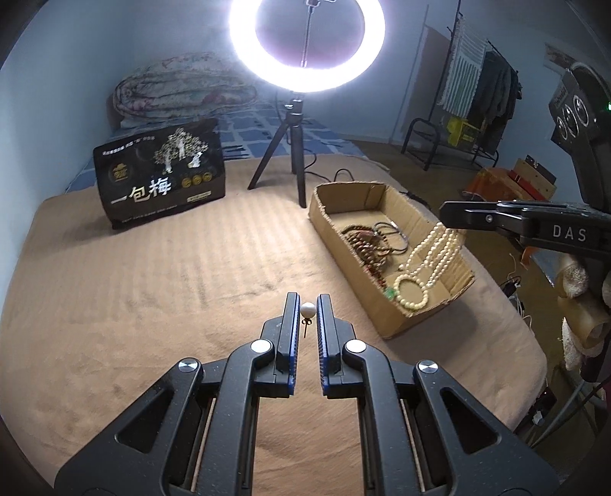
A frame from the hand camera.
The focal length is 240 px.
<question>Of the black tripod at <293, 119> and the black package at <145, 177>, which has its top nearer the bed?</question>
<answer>black package</answer>
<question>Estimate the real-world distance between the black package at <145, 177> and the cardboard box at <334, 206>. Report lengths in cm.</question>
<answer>34.3</answer>
